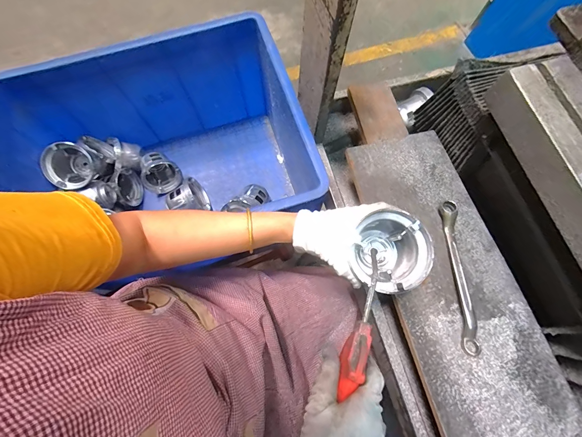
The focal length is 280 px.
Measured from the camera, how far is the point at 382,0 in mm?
1486

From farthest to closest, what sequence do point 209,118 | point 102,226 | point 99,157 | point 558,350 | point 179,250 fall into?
point 209,118 → point 99,157 → point 558,350 → point 179,250 → point 102,226

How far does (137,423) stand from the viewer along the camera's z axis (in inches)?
7.12

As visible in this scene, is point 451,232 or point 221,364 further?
point 451,232

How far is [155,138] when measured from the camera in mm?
745

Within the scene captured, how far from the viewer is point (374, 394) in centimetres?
24.3

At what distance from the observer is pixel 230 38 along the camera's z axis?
56.4 cm

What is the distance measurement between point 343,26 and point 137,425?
15.83 inches

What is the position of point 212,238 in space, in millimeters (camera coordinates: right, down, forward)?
(-97, 25, 347)

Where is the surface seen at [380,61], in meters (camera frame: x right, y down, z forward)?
(0.440, -0.772, 1.382)

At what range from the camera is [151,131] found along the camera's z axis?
2.377 ft

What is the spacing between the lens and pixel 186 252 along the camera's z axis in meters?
0.347

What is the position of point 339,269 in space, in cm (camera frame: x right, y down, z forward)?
(5.8, 6.2, 33.9)

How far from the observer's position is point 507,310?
0.401 metres

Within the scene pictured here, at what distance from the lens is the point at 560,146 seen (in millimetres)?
292

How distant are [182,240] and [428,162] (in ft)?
1.319

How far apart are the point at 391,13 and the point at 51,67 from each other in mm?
1601

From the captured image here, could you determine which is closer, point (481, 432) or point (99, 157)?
point (481, 432)

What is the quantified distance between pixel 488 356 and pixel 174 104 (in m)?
0.778

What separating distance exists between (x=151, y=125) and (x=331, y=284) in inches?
23.03

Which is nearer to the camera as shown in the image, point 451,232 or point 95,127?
point 451,232

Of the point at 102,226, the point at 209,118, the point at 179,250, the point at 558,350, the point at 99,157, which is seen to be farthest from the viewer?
the point at 209,118

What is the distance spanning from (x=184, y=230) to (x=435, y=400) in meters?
0.389
